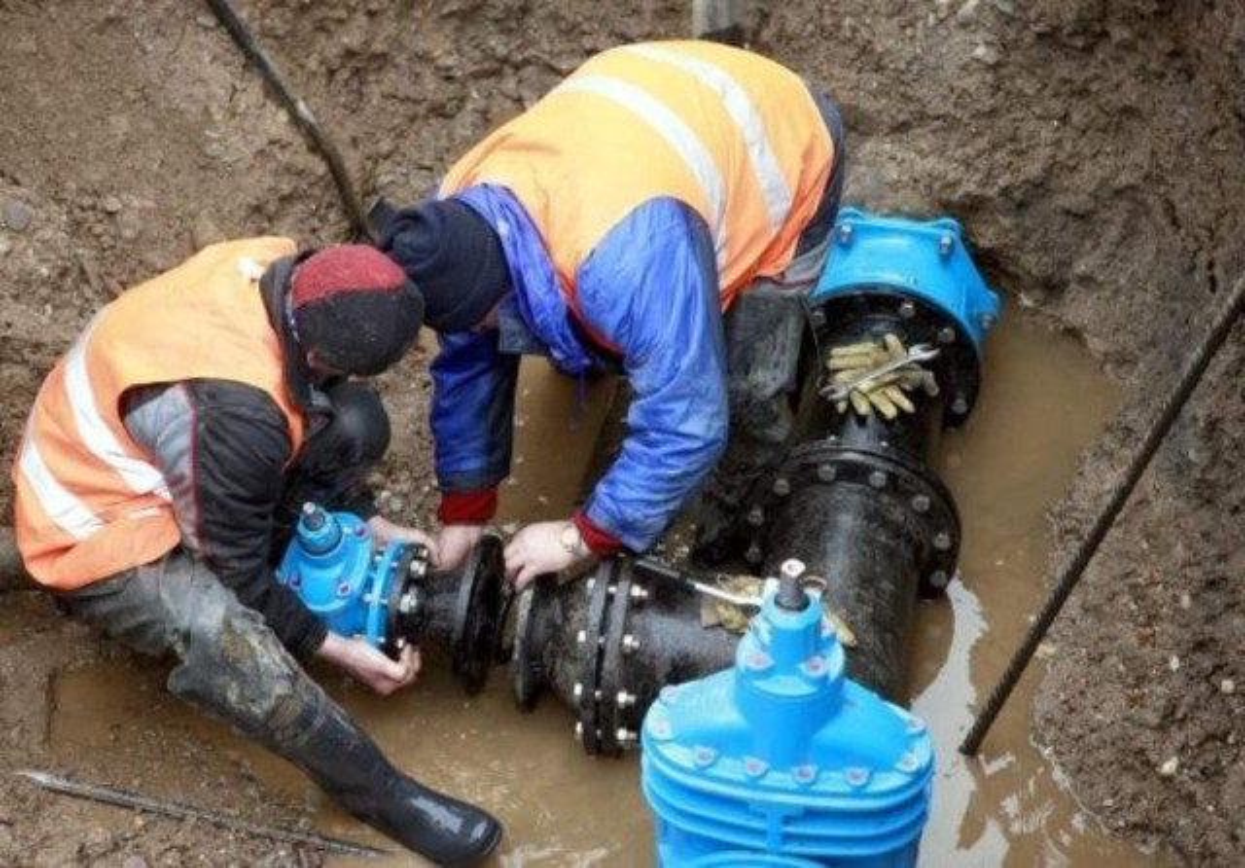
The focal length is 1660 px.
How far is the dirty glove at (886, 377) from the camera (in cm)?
366.0
